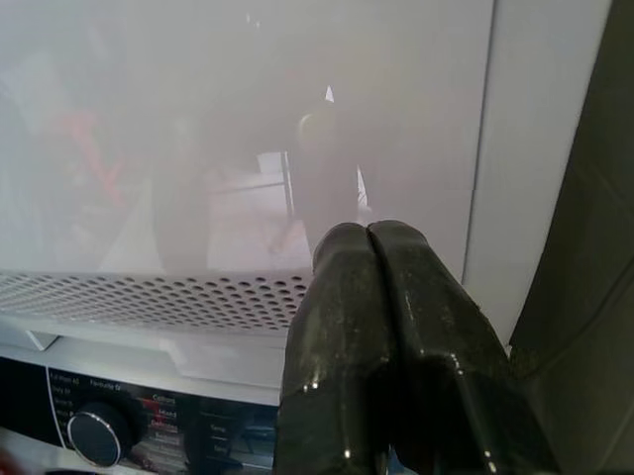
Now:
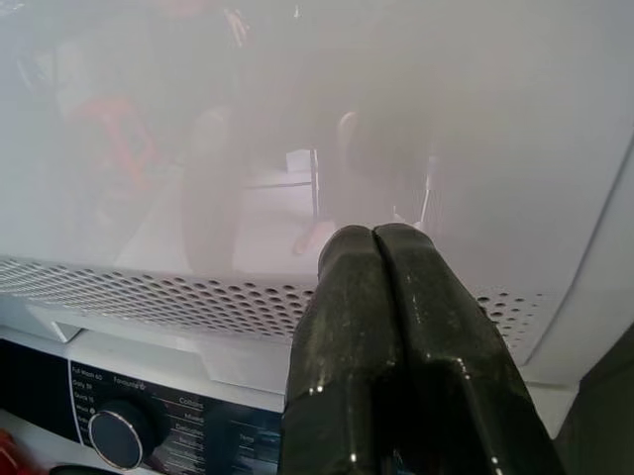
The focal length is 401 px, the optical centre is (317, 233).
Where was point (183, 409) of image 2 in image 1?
[158, 406]
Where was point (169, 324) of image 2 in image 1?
[136, 325]
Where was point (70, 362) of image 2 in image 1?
[48, 369]
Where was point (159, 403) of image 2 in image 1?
[137, 402]
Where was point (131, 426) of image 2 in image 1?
[108, 425]
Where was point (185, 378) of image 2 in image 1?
[157, 376]
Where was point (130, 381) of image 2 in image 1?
[106, 383]
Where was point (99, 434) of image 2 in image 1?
[77, 436]
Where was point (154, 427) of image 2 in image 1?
[131, 426]
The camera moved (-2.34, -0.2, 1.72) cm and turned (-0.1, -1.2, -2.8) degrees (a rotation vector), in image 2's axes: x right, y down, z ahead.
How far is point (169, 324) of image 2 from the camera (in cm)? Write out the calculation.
Match in image 1: (136, 325)
Lens distortion: small
Corrected for the turn = (136, 325) rotated by (0.1, 1.2, 2.8) degrees = (142, 315)
Disparity in x = 142 − 169 = -27 px
Pixels from centre = 142 − 317 = -175 px
Depth = (focal length × move right − pixels from centre × move ahead) ÷ disparity = (401 × (-2.34) − (-175) × 1.72) ÷ (-27) = (-938.34 − (-301)) ÷ (-27) = -637.34 ÷ (-27) = 23.6 cm
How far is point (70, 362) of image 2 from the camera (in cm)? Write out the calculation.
Match in image 1: (48, 369)
Lens distortion: small
Corrected for the turn = (48, 369) rotated by (0.1, 1.2, 2.8) degrees = (54, 353)
Disparity in x = 54 − 70 = -16 px
Pixels from centre = 54 − 317 = -263 px
Depth = (focal length × move right − pixels from centre × move ahead) ÷ disparity = (401 × (-2.34) − (-263) × 1.72) ÷ (-16) = (-938.34 − (-452.36)) ÷ (-16) = -485.98 ÷ (-16) = 30.4 cm
